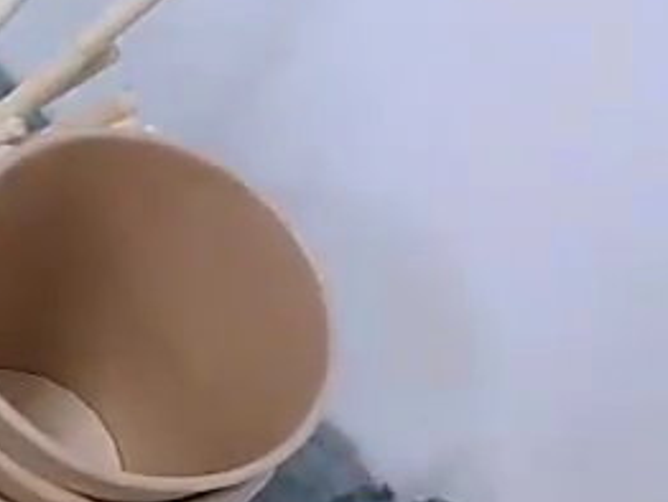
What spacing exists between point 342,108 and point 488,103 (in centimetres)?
5.8

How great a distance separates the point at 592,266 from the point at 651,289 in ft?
0.074

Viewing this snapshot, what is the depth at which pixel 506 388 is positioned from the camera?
447mm

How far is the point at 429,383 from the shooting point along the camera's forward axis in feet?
1.523

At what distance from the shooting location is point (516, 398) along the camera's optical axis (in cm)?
44.6

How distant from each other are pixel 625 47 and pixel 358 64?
0.099m

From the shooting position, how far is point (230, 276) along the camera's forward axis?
10.00 inches

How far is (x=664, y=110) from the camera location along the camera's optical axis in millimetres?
367

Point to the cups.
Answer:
(141, 312)

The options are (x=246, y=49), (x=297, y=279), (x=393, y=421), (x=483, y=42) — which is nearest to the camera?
(x=297, y=279)

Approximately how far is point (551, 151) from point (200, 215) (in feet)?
0.584

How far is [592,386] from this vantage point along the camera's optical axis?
42.7cm

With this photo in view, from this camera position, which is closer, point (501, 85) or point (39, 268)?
point (39, 268)

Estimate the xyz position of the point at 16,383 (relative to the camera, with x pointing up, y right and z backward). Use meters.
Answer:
(-0.033, -0.077, -0.294)

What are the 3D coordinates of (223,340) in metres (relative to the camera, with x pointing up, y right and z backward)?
(-0.020, -0.024, -0.261)

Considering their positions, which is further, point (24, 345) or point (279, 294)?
point (24, 345)

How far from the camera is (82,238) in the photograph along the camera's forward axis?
0.255m

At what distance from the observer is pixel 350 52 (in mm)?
415
